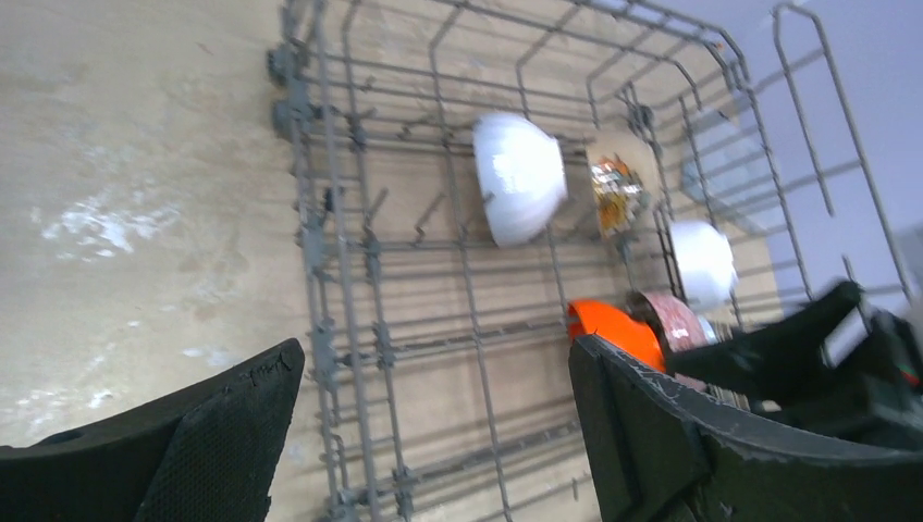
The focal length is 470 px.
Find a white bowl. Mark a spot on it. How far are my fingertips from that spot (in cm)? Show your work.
Where the fingertips would meet: at (443, 344), depth: about 14.8 cm
White bowl: at (703, 252), depth: about 48.5 cm
Forward = object depth - fingertip depth = 48.5 - 14.8 = 33.7 cm
Right of the fingertips: about 25.3 cm
Down from the fingertips: about -3.8 cm
Total distance = sqrt(forward^2 + right^2 + down^2) = sqrt(33.7^2 + 25.3^2 + (-3.8)^2) = 42.3 cm
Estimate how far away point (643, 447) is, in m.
0.092
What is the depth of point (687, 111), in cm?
72.5
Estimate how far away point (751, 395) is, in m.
0.316
